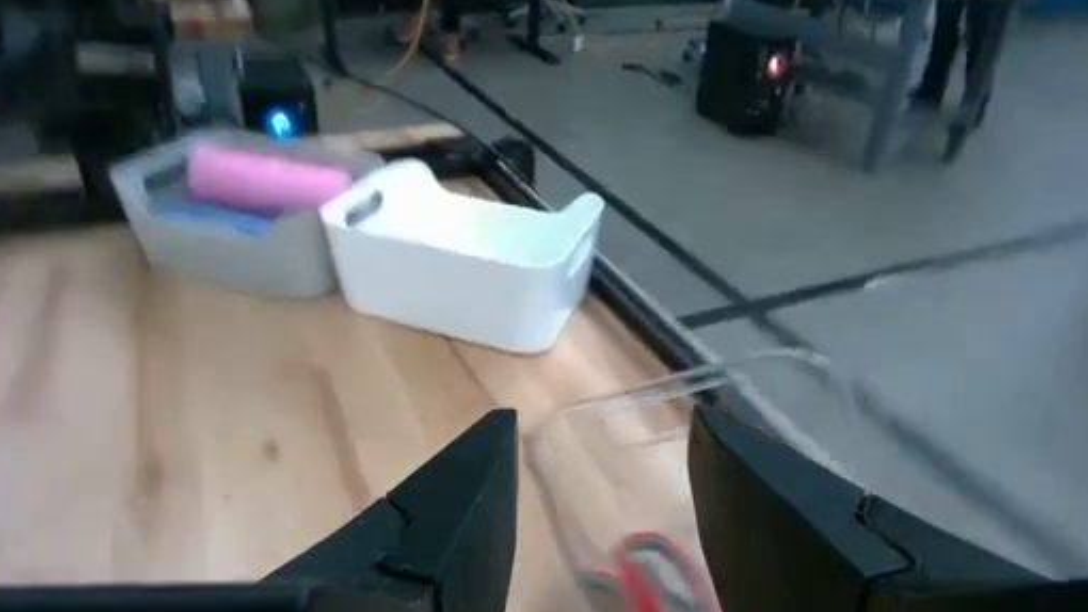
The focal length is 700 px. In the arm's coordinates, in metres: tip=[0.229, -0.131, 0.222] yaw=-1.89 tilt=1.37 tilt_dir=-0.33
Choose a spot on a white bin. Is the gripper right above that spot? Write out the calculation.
White bin: pixel (464, 267)
Going straight down, the gripper lands: below the image
Gap right in the image: about -0.067 m
Gap up in the image: about 0.357 m
Image right, in the arm's axes = (cos(yaw), sin(yaw)) = (cos(-1.89), sin(-1.89)) = (-0.314, -0.949)
Image up, in the arm's axes = (-sin(yaw), cos(yaw)) = (0.949, -0.314)
Move = gap right * image right + gap up * image up = -0.067 * (-0.314, -0.949) + 0.357 * (0.949, -0.314) = (0.360, -0.049) m
Goal = tip + move = (0.229, -0.131) + (0.360, -0.049) = (0.589, -0.180) m
Length of the move = sqrt(0.360^2 + (-0.049)^2) = 0.363 m
Lined up (within 0.02 m)? 0.363 >= 0.02, so no
